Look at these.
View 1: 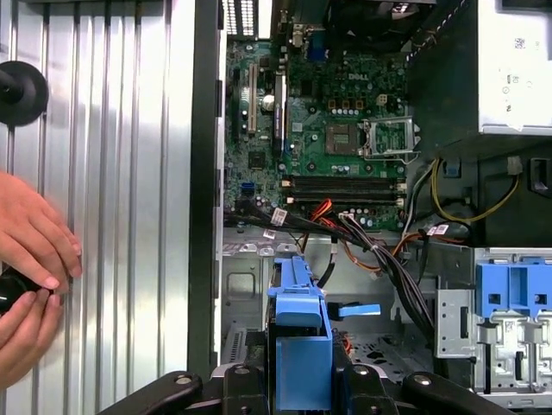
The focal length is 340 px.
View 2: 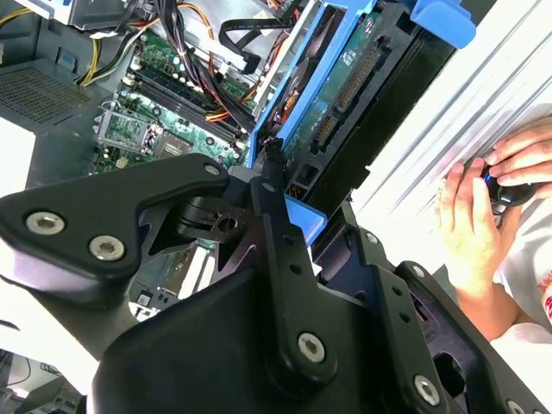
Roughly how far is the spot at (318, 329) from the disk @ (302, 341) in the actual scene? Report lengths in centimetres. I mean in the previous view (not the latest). 1.0
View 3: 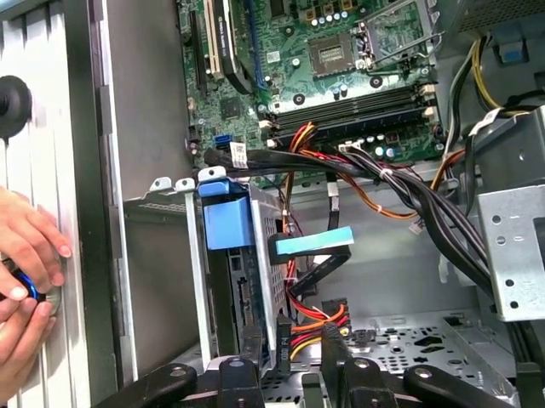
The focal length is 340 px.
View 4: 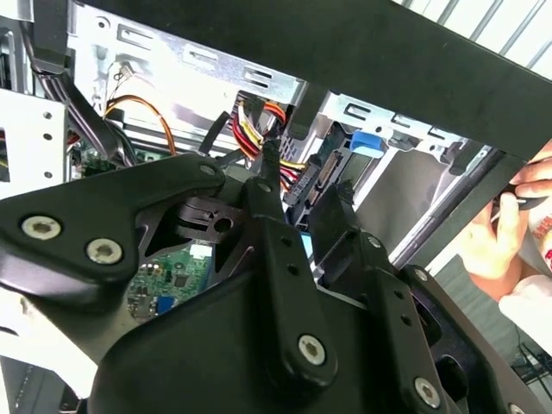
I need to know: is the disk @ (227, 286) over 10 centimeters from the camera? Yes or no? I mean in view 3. yes
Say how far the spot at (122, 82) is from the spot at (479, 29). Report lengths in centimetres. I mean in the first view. 41.6
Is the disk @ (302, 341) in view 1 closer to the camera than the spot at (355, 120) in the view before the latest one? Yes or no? yes
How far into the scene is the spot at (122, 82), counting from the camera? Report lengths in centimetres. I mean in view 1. 45.1
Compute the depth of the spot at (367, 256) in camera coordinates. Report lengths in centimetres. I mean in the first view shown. 45.8
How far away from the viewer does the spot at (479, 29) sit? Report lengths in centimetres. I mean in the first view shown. 32.0
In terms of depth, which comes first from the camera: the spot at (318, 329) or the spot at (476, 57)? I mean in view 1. spot at (318, 329)
